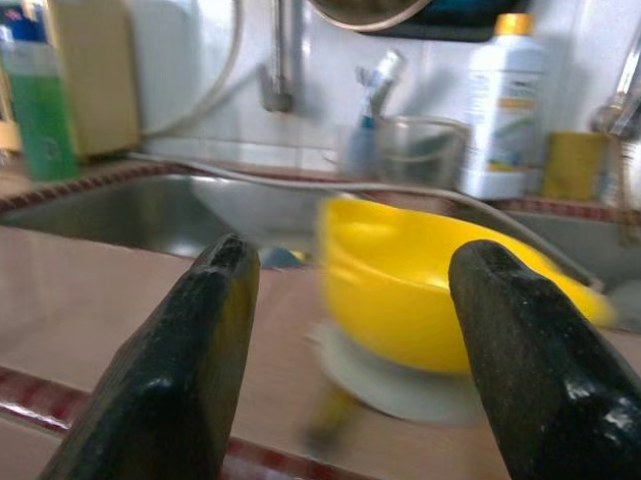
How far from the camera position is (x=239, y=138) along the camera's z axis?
2.362ft

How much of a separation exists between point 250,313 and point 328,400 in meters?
0.104

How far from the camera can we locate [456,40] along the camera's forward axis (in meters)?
0.574

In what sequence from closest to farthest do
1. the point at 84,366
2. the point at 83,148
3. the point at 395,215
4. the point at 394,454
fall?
the point at 394,454
the point at 84,366
the point at 395,215
the point at 83,148

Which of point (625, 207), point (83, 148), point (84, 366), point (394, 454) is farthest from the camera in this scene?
point (83, 148)

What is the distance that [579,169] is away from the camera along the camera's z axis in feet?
1.815

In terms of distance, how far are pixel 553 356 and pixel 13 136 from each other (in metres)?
0.798

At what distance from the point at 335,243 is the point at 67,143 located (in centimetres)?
53.2

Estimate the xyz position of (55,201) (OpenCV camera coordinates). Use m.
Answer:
(-0.335, -0.049, 0.515)

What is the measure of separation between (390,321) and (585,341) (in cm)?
9.8

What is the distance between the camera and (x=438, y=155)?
52.9 cm

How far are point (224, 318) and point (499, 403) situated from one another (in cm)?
5.2

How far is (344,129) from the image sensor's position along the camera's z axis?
0.608 m

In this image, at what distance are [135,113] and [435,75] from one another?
519 mm

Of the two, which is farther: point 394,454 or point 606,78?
point 606,78

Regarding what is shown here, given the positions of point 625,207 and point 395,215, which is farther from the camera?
point 625,207

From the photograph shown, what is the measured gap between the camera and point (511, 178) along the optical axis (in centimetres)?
53.4

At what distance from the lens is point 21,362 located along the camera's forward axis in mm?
198

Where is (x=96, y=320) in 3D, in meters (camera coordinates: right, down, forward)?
(-0.128, 0.046, 0.234)

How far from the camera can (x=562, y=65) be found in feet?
1.800

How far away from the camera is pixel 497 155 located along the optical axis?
20.43 inches

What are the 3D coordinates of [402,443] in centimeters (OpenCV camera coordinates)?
(3.2, 8.0, 16.0)

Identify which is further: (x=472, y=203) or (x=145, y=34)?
(x=145, y=34)
